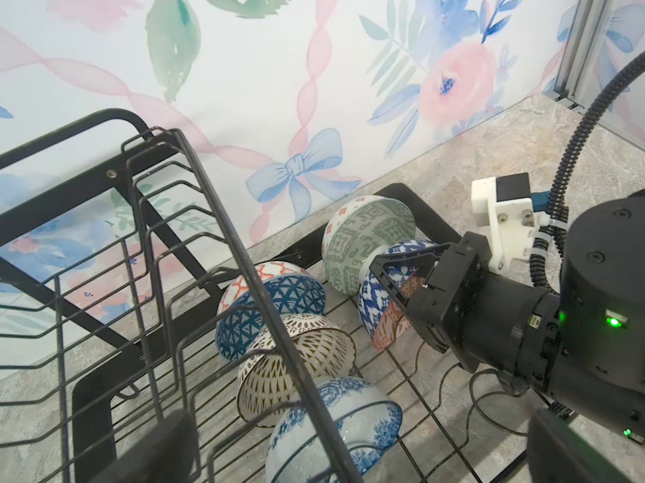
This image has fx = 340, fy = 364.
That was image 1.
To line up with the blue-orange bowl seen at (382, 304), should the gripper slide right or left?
right
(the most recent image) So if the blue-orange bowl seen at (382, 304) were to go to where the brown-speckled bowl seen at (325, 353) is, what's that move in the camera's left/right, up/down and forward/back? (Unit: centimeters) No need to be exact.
5 cm left, then 5 cm down, then 3 cm forward
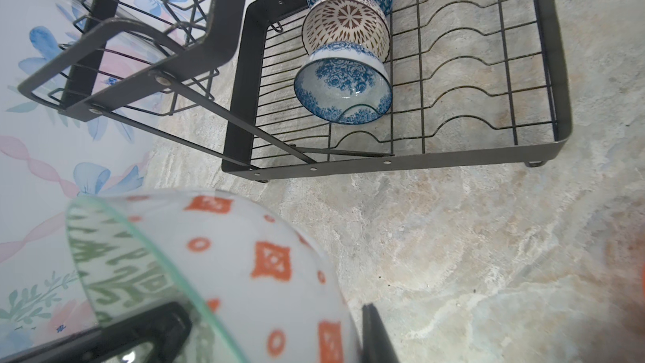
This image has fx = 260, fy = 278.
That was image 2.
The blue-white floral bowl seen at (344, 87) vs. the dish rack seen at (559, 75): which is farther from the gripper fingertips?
the blue-white floral bowl
